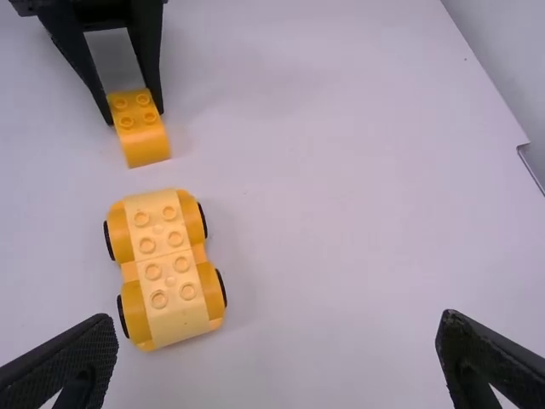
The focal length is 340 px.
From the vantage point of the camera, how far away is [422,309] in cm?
26.6

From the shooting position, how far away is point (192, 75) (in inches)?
11.52

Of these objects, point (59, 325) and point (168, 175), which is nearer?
point (59, 325)

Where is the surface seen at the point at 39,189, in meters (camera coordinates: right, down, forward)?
(-0.159, -0.013, 0.225)

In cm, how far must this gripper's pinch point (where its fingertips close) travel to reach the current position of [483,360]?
5.1

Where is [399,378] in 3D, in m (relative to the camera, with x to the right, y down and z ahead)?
(0.092, 0.123, 0.240)

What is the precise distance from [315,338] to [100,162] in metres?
0.201

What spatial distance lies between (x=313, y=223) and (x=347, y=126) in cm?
10.9

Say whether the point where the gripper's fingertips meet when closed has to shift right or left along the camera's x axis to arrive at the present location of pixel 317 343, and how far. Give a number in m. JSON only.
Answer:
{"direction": "right", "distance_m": 0.030}

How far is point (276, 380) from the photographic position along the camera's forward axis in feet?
0.718

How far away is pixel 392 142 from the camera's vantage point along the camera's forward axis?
324mm

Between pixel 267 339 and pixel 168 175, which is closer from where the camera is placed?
pixel 267 339

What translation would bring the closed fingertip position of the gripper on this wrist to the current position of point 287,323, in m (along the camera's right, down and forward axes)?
(0.009, 0.046, 0.140)

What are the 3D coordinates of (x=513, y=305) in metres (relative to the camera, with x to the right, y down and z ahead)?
(0.211, 0.085, 0.291)

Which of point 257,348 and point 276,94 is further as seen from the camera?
point 276,94

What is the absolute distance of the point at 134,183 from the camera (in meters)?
0.244

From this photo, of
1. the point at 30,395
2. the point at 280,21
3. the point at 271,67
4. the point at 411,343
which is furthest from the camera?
the point at 280,21

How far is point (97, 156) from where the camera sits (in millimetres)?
244

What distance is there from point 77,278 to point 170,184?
0.088 metres

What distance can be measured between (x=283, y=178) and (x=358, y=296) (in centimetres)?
11.0

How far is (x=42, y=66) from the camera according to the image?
25.9cm

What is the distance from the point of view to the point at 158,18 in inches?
8.62

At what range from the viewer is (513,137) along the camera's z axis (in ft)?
1.244

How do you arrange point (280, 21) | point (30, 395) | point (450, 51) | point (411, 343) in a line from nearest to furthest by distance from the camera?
point (30, 395)
point (411, 343)
point (280, 21)
point (450, 51)

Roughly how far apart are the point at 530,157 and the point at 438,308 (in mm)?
239

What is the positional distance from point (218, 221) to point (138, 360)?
0.104m

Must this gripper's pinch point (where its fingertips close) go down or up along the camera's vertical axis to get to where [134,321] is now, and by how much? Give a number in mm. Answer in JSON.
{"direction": "down", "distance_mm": 26}
